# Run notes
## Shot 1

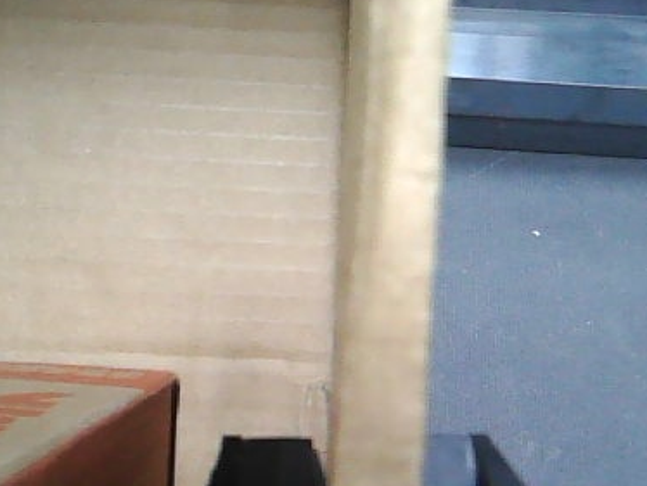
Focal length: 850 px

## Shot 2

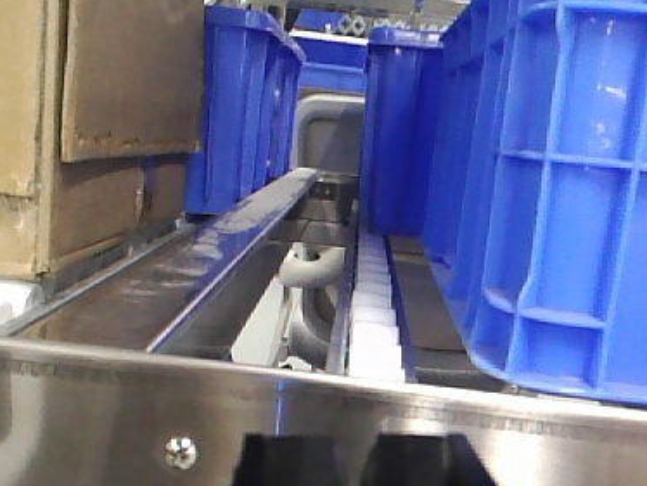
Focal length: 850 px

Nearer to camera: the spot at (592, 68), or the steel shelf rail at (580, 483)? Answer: the steel shelf rail at (580, 483)
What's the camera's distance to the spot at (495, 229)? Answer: 32.6 centimetres
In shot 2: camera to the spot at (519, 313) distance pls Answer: 29.7 centimetres
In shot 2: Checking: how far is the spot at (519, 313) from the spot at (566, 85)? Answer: 7.9 centimetres
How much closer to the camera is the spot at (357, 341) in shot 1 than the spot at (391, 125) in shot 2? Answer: 66.7 centimetres
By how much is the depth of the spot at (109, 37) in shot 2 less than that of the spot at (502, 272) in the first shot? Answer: 25.1 centimetres
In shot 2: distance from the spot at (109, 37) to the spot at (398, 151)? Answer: 35.7 centimetres
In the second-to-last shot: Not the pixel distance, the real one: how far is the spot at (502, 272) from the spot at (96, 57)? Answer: 47.9 centimetres
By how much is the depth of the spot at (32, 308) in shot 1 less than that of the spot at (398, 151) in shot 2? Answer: 48.8 centimetres
